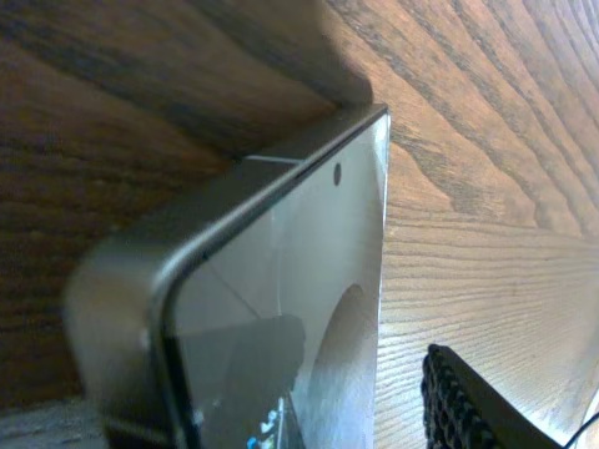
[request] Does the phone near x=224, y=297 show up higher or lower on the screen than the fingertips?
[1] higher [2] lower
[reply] [1]
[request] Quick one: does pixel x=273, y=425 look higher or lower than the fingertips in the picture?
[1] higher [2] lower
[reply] [2]
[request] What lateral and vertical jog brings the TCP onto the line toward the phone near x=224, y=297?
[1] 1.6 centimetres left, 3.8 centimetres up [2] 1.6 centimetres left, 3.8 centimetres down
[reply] [1]
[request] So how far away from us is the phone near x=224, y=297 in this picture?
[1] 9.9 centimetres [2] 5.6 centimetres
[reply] [2]
